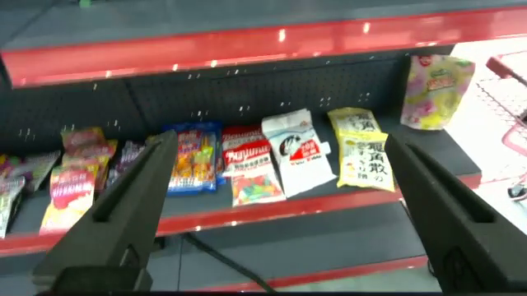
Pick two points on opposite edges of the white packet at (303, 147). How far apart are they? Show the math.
Physical span ≈ 12.3 cm
Edge pixels: (275, 158), (319, 142)
Apparent span = √((319 - 275)² + (158 - 142)²) = 47 px
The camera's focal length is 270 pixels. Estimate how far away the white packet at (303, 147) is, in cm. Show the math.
Depth = focal length × physical span / apparent span = 270 × 12.3 / 47 = 70.7 cm
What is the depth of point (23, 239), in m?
0.594
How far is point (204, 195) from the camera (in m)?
0.642
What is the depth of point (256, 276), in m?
0.902
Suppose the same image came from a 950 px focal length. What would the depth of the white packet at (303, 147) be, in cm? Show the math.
Depth = focal length × physical span / apparent span = 950 × 12.3 / 47 = 248.6 cm
